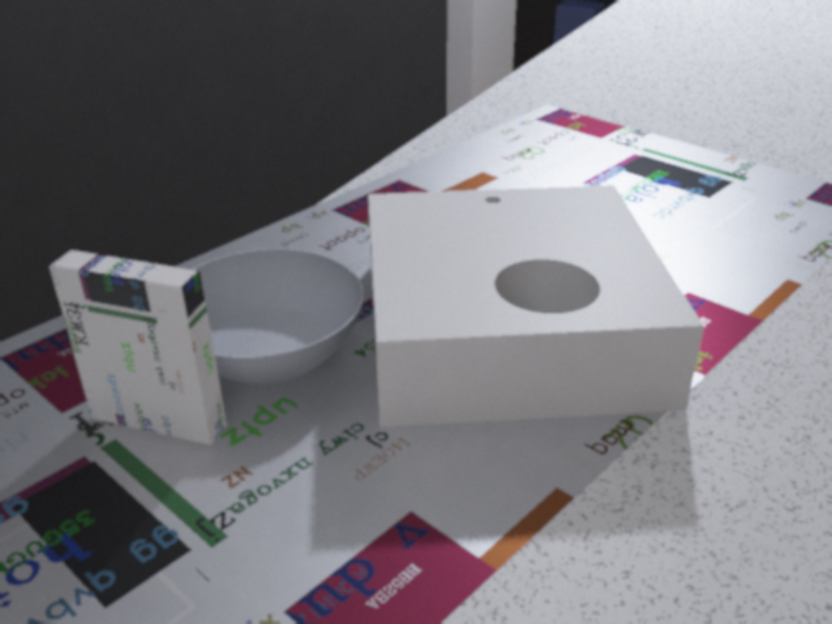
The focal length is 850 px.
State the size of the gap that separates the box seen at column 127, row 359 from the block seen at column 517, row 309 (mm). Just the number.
70
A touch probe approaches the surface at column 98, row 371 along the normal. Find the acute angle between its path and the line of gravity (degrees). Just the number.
90
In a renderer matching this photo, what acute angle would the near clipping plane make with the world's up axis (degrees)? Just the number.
33
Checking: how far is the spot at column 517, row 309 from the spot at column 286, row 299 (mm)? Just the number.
145
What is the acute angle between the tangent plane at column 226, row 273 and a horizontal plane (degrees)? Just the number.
66
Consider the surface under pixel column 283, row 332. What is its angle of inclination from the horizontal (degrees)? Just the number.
0
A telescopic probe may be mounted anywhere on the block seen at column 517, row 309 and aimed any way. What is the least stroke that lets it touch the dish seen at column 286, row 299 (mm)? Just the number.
5
